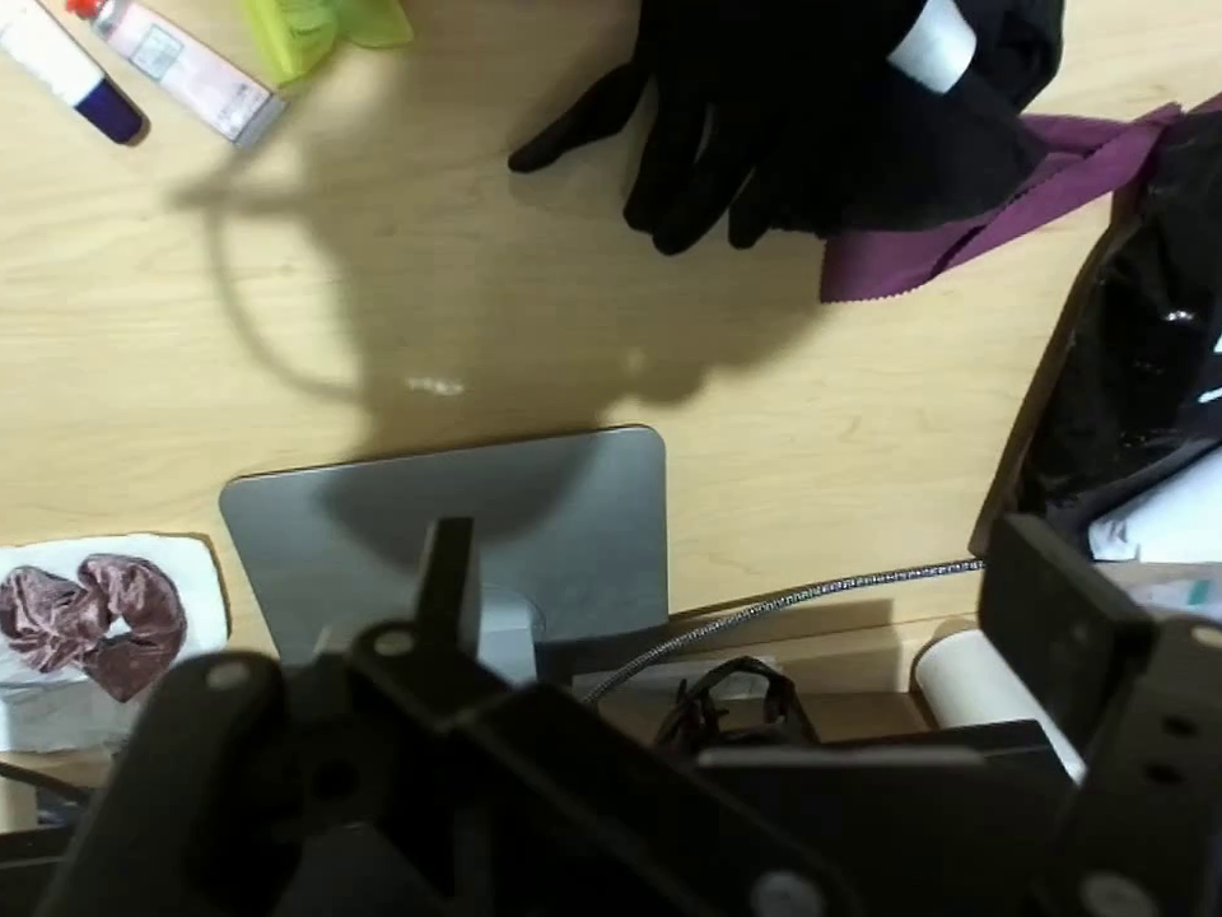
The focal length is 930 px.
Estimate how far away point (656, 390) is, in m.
0.50
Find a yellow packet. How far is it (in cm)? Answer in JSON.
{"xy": [298, 49], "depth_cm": 36.6}
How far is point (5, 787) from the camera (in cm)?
64.0
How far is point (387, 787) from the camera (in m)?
0.12
